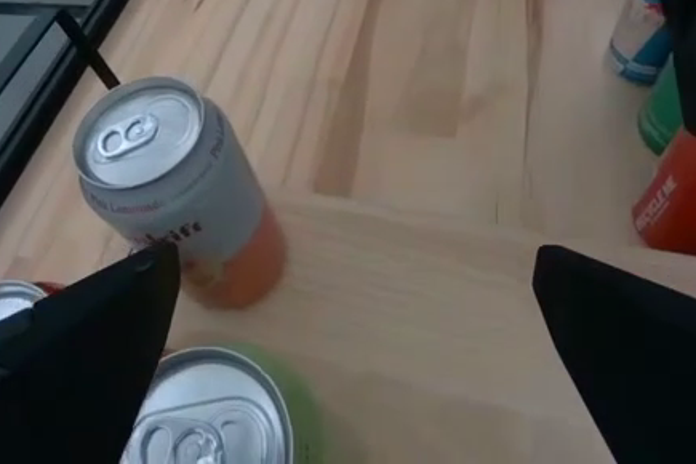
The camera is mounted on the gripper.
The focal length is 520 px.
The white-and-orange can at pixel (176, 192): nearer than 6.3 cm to the end effector's fingertips? -> No.
Shift the hand to face the blue-and-white can at pixel (640, 24): how much over and up or down? Tell me briefly. -> Move the gripper 19.9 cm right and 3.7 cm up.
I need to line up with the green can at pixel (213, 408). How far sideways? Tell me briefly. -> 3.7 cm left, approximately.
The blue-and-white can at pixel (640, 24): still ahead of the fingertips after they advance 15 cm in the direction they face? -> Yes.
Determine the vertical component, in the gripper camera image, of the green can at pixel (213, 408)'s offset from the gripper's pointing line. Tell me briefly. -> Target offset 4.7 cm down.
How far does the arm still need to advance before the fingertips are even with the green can at pixel (213, 408)? Tell me briefly. -> 1.0 cm in the pointing direction.
